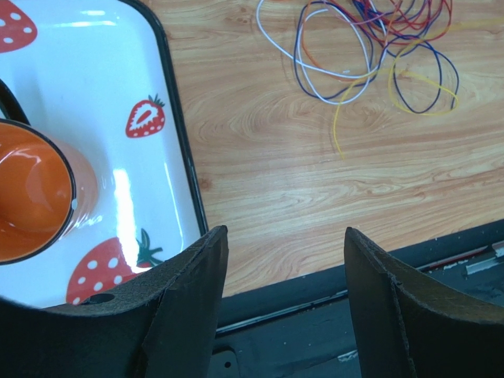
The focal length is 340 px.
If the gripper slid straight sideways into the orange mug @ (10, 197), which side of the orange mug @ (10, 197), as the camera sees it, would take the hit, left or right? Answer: Right
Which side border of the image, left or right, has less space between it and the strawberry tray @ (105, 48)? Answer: Left
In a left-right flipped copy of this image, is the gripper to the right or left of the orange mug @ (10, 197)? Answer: Left
